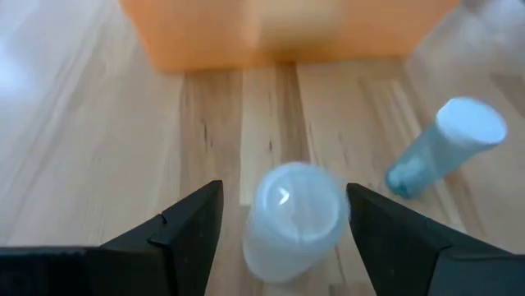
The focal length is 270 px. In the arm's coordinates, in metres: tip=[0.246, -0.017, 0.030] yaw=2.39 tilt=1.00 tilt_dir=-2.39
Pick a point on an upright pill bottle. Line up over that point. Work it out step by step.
Upright pill bottle: pixel (293, 221)
Going straight down, the gripper lands at: (289, 196)
Gap right in the image ≈ -0.003 m
Gap up in the image ≈ -0.019 m
Image right, in the arm's axes = (cos(yaw), sin(yaw)) = (cos(2.39), sin(2.39)) = (-0.731, 0.683)
Image up, in the arm's axes = (-sin(yaw), cos(yaw)) = (-0.683, -0.731)
Move = gap right × image right + gap up × image up = -0.003 × (-0.731, 0.683) + (-0.019) × (-0.683, -0.731) = (0.015, 0.012) m
Target = tip + move = (0.246, -0.017) + (0.015, 0.012) = (0.261, -0.005) m
Length of the move = √(0.015² + 0.012²) = 0.019 m
Lined up before the move (within 0.02 m)? 0.019 < 0.02, so yes
